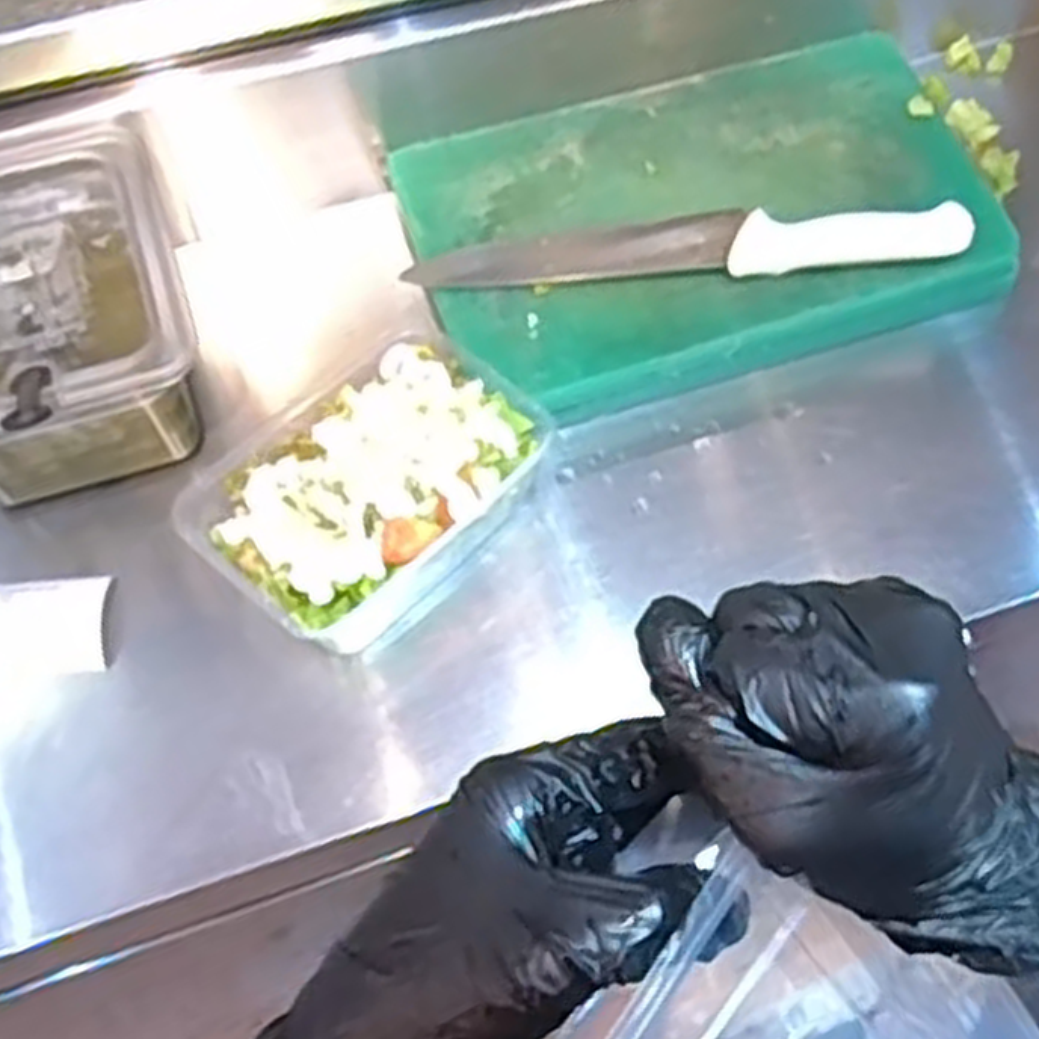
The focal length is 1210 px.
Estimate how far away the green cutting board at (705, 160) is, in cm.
70.0
